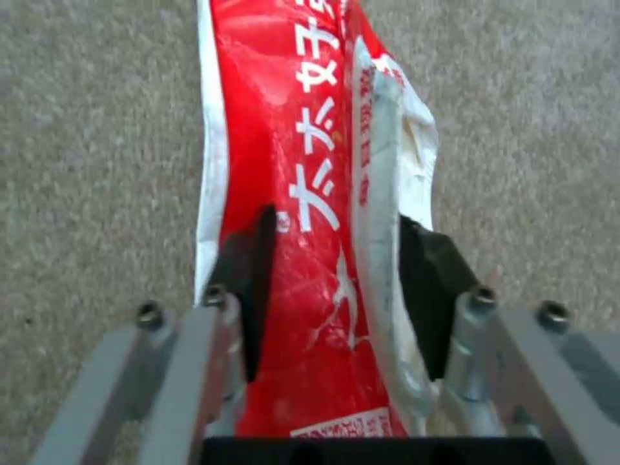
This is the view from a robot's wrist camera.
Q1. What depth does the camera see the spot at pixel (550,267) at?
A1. 0.162 m or so.

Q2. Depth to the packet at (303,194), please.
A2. Maybe 0.135 m.

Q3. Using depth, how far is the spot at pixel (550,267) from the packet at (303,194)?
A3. 0.133 m or so.

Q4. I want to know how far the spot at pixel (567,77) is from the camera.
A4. 0.189 m.

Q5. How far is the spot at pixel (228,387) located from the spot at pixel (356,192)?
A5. Roughly 0.066 m in a straight line.

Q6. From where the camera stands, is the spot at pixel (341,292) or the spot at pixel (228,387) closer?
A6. Closer: the spot at pixel (228,387)

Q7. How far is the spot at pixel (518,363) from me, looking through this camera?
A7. That's 0.066 m.

